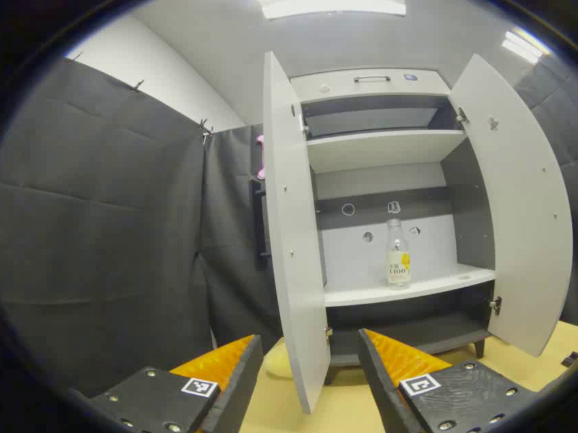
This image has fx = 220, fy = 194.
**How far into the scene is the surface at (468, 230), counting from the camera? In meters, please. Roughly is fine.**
0.57 meters

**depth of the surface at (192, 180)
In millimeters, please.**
1181 millimeters

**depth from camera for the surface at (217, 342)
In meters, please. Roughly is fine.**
1.05 meters

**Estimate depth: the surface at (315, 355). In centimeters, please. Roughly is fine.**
35 centimeters

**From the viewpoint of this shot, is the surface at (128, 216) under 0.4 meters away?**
no

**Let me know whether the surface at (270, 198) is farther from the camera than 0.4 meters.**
no

